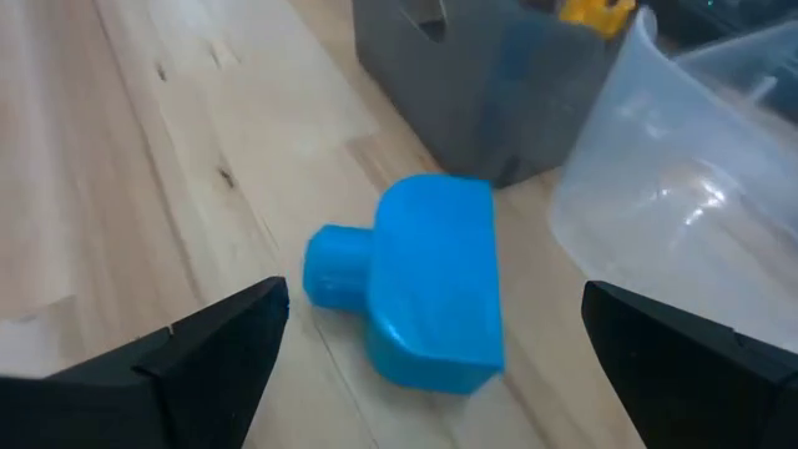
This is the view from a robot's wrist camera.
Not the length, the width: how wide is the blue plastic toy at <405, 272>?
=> around 5.7 centimeters
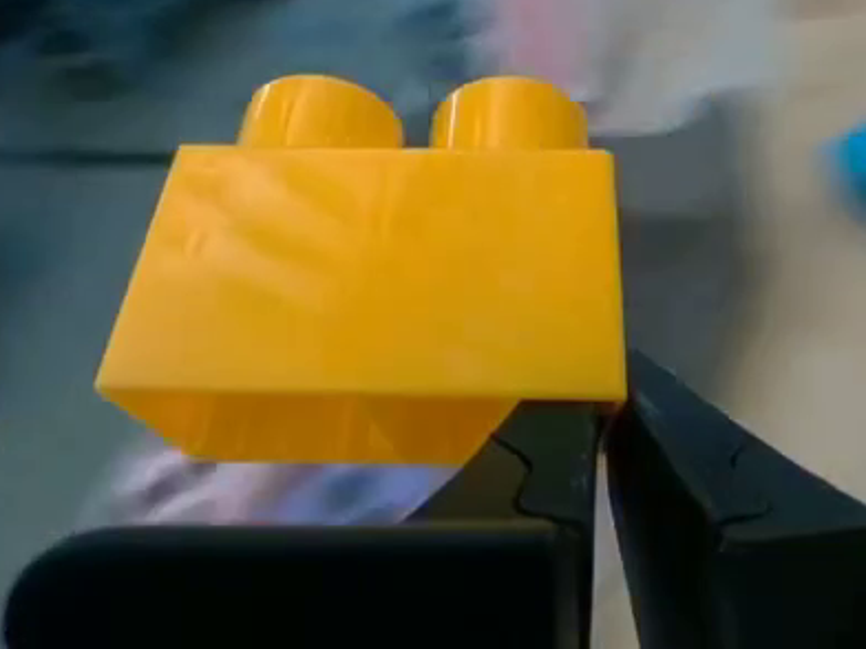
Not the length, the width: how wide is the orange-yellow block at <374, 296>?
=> around 4.6 centimeters
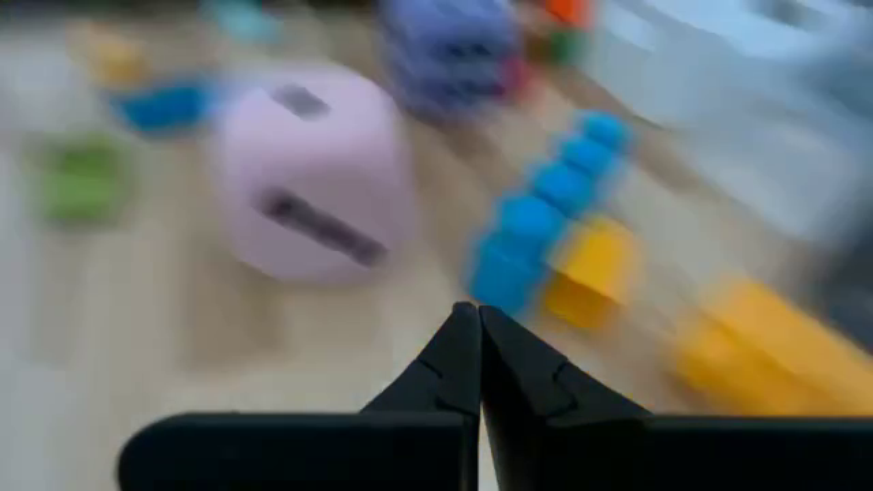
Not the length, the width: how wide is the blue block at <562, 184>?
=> around 3.0 centimeters
